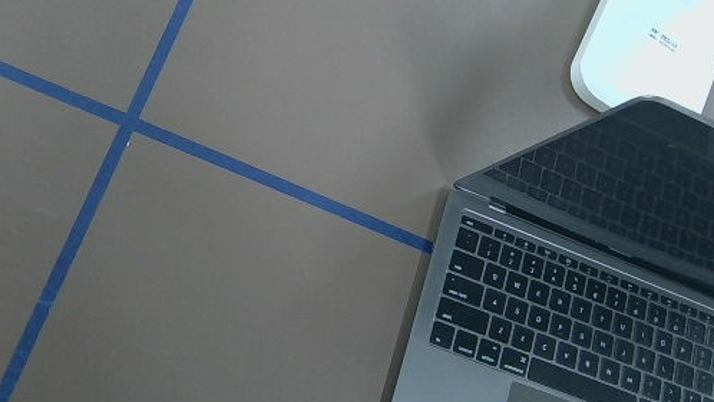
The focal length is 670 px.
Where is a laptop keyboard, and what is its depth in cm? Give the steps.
Location: (532, 312)
Edge pixels: (578, 398), (622, 279)
Span in the image = sqrt((622 - 578)**2 + (398 - 279)**2) = 127 px
Real span ~ 10.2 cm
Distance = focal length * real span / span in the image = 670 * 10.2 / 127 = 53.8 cm
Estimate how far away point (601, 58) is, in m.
0.57
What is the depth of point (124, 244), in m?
0.47
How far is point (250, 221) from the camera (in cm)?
48.7
